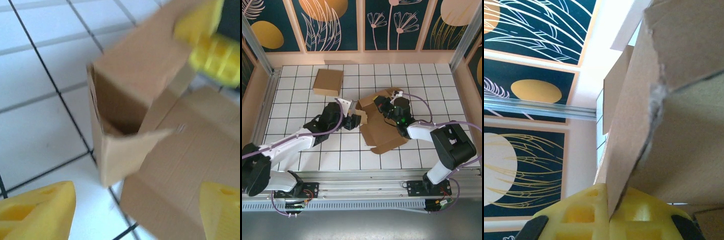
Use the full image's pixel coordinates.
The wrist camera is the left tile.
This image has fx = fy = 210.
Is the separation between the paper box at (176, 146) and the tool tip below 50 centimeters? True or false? true
